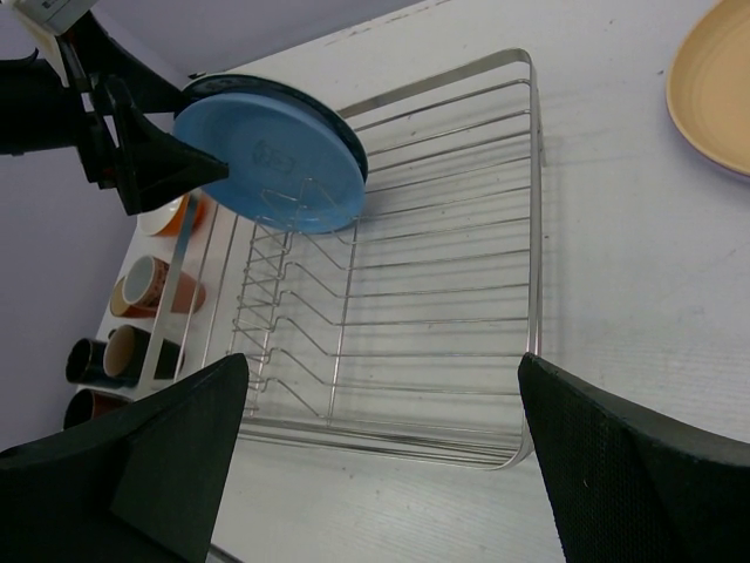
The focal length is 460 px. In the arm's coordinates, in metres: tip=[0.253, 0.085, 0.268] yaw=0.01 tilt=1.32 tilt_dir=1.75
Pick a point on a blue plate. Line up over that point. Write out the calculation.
Blue plate: pixel (295, 178)
Where the gripper would land: (565, 421)
Error right in the image ≈ -0.218 m
Error up in the image ≈ 0.253 m
Image right, in the arm's axes = (cos(yaw), sin(yaw)) = (cos(0.01), sin(0.01)) = (1.000, 0.010)
Image up, in the arm's axes = (-sin(yaw), cos(yaw)) = (-0.010, 1.000)
Move = error right × image right + error up × image up = -0.218 × (1.000, 0.010) + 0.253 × (-0.010, 1.000) = (-0.221, 0.251) m
New position = tip + move = (0.253, 0.085) + (-0.221, 0.251) = (0.032, 0.336) m
Length of the move = √((-0.221)² + 0.251²) = 0.334 m
Already lined up (within 0.02 m)? 0.334 ≥ 0.02, so no
